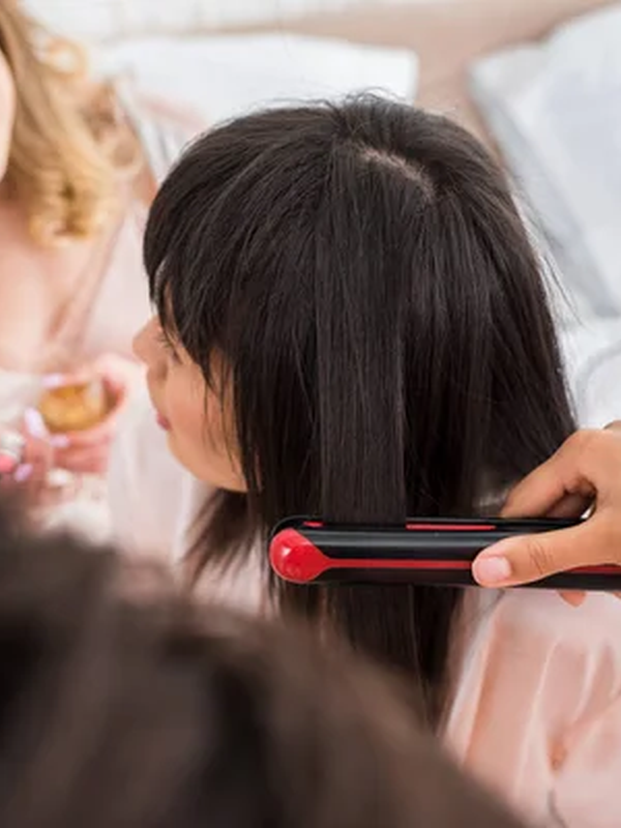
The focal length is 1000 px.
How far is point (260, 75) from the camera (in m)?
1.150
